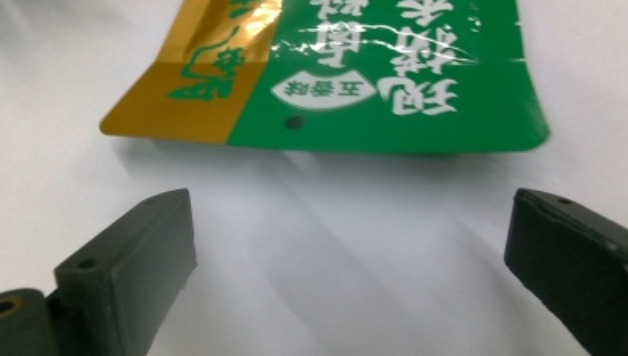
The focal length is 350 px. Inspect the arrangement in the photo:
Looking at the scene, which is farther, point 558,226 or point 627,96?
point 627,96

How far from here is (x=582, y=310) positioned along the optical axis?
0.068m

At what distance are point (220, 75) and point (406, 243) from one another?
4.13 inches

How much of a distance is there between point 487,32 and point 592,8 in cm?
5.1

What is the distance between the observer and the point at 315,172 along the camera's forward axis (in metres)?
0.130

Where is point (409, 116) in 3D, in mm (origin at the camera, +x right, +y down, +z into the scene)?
(33, -21, 121)

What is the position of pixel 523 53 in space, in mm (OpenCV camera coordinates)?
(81, -48, 133)

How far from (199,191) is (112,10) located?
0.145 metres

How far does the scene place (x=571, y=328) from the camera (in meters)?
0.071

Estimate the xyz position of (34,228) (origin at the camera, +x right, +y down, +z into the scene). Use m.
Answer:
(-0.114, 0.020, 0.140)

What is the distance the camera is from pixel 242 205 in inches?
5.07

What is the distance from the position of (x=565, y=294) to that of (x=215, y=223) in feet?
0.347

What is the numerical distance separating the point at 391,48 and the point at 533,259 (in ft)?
0.312

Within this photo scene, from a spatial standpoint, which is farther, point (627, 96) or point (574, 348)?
point (627, 96)

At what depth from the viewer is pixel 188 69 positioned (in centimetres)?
15.7

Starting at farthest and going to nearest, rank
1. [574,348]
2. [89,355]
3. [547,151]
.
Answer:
1. [547,151]
2. [574,348]
3. [89,355]

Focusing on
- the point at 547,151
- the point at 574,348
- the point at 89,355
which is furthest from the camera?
the point at 547,151

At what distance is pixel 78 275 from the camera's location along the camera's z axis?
5.8cm

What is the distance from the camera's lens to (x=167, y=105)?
0.141 metres

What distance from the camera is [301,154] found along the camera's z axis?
0.443ft

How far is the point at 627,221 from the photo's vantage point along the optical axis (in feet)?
0.345

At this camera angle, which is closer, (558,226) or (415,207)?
(558,226)
